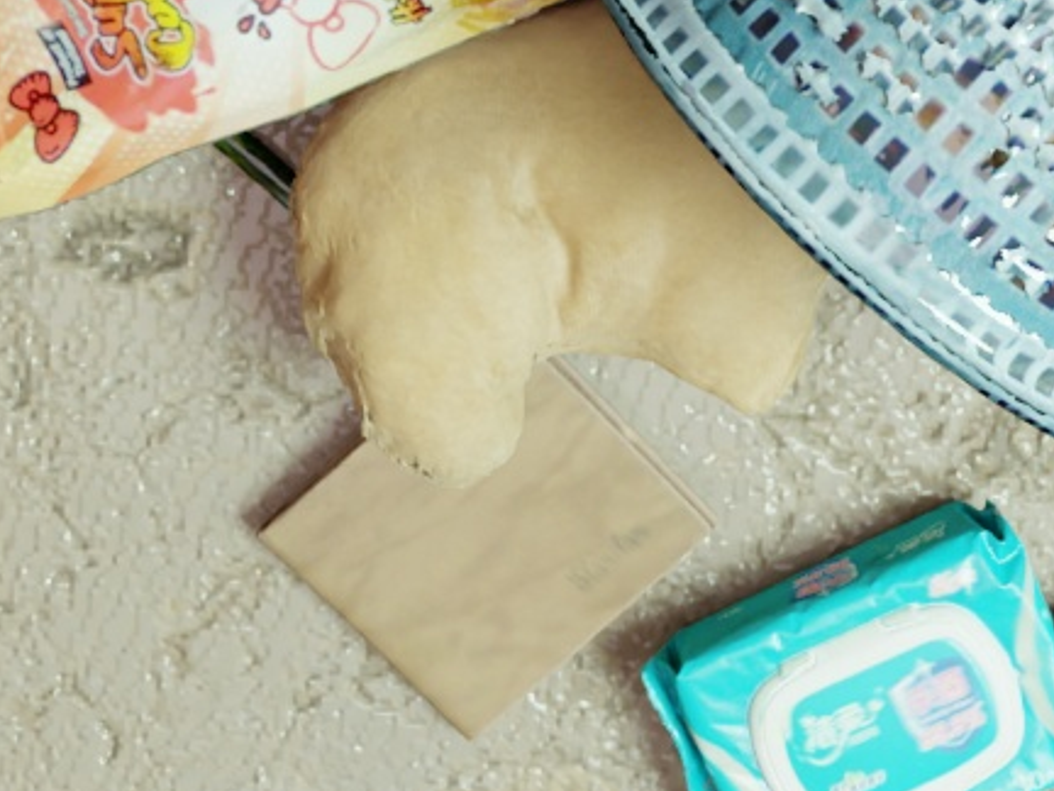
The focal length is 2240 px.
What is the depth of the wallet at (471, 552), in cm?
72.0
